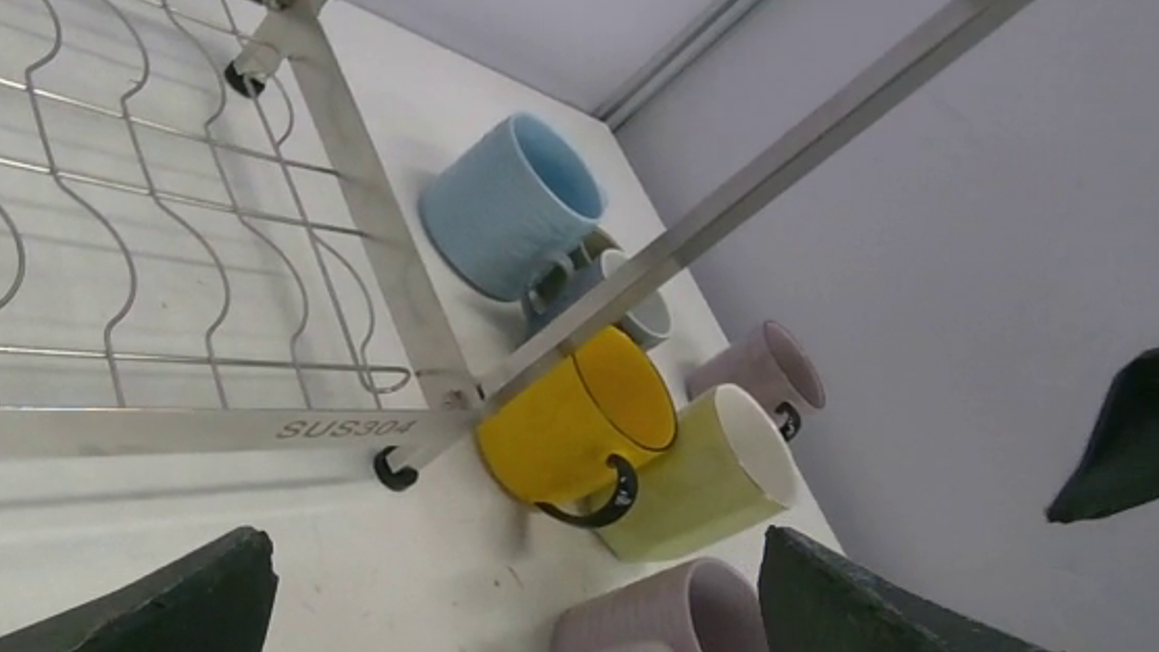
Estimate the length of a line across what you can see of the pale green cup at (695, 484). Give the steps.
True size ≈ 12.8 cm
Edges: (607, 543), (779, 429)
Size in pixels = √((779 - 607)² + (543 - 429)²) = 206 px
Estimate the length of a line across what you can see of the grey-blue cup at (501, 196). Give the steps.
True size ≈ 8.7 cm
Edges: (464, 155), (555, 255)
Size in pixels = √((555 - 464)² + (255 - 155)²) = 135 px
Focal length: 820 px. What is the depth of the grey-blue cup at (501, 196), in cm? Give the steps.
Distance = focal length × true size / size in pixels = 820 × 8.7 / 135 = 52.8 cm
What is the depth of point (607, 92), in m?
0.938
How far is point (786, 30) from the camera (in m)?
0.858
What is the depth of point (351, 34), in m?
0.616
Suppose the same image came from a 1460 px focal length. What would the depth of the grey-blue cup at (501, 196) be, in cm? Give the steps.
Distance = focal length × true size / size in pixels = 1460 × 8.7 / 135 = 94.1 cm
